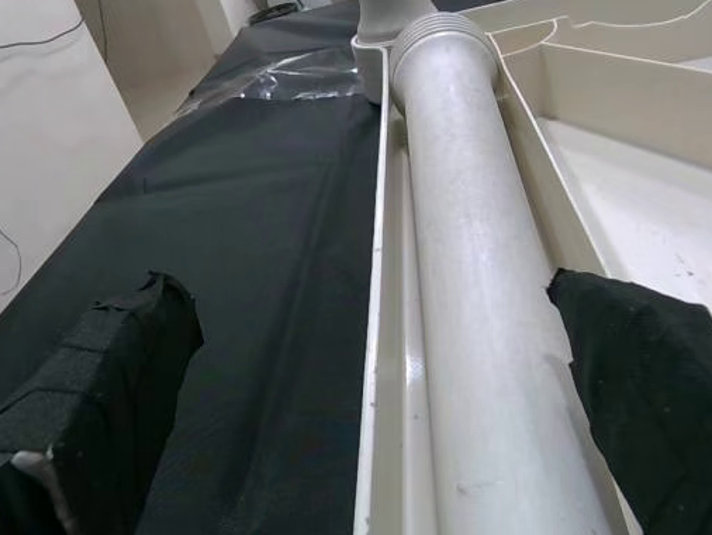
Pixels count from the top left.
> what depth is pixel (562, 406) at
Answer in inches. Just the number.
4.4
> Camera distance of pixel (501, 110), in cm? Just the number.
24.9
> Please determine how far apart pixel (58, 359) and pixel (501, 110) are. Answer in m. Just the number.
0.220
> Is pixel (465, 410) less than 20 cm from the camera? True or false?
True.
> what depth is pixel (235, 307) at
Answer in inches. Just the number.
8.7
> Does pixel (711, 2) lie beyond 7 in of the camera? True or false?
True.
